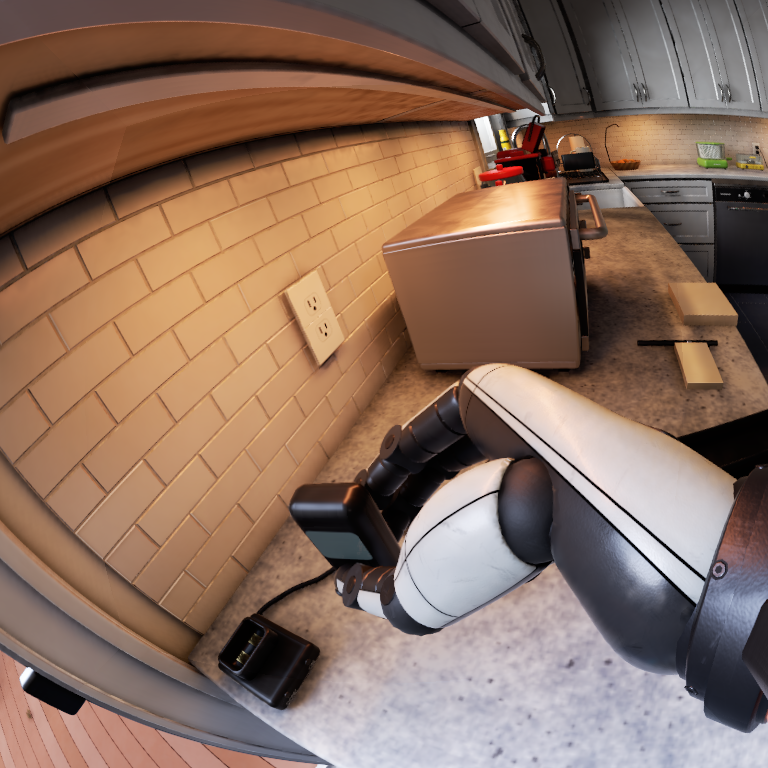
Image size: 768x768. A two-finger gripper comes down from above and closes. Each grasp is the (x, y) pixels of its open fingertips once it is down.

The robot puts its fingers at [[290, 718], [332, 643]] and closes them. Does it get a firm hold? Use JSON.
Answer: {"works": false, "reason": "slips"}

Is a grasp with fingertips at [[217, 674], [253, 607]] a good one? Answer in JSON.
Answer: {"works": false, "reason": "off_balance"}

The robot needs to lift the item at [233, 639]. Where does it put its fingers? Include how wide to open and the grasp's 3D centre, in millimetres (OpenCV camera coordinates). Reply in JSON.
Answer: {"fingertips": [[243, 692], [284, 622]], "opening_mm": 90, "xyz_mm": [-119, 273, 298]}

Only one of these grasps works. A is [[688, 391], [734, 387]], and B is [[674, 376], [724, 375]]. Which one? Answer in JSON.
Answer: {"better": "B", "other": "slips"}

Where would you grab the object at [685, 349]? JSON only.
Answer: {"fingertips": [[674, 366], [717, 361]]}

